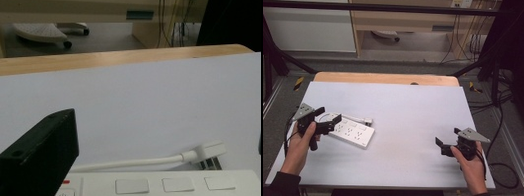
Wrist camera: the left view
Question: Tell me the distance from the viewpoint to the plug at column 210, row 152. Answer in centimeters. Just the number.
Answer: 22.7

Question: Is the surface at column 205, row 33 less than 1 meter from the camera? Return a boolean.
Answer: False

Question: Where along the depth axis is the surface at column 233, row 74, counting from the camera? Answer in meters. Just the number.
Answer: 0.455

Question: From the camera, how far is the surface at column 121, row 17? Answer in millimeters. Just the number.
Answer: 1459

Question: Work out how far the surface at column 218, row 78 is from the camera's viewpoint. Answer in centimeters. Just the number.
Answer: 43.1

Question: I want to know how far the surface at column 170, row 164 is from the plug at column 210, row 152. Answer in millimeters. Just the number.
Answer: 49

